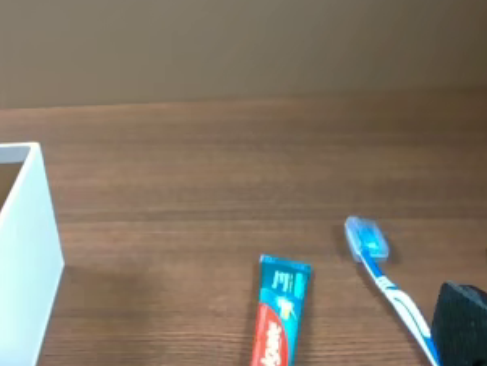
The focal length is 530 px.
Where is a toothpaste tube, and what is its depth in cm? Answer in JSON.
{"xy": [285, 274], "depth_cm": 34.8}
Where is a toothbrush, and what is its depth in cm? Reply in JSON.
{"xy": [368, 243], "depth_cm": 37.2}
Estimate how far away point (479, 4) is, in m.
0.589
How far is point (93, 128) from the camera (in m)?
0.575
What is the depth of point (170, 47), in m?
0.604
